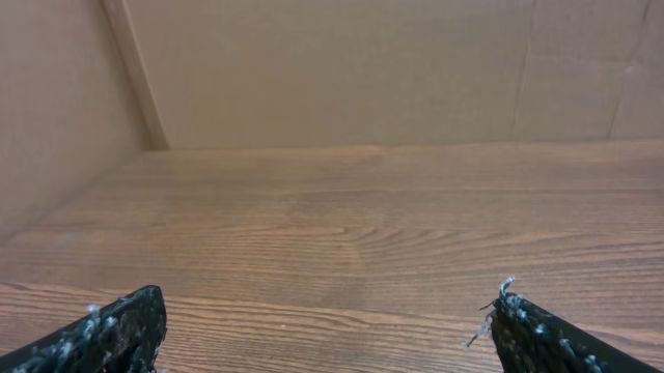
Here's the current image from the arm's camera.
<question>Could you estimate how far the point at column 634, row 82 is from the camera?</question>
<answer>50.3 centimeters.</answer>
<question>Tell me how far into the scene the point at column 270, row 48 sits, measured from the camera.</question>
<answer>57.6 centimeters.</answer>
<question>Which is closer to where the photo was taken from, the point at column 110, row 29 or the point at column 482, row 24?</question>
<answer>The point at column 482, row 24.</answer>
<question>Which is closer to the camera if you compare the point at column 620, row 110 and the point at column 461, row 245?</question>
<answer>The point at column 461, row 245.</answer>
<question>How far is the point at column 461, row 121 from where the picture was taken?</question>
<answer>57.6 centimeters.</answer>
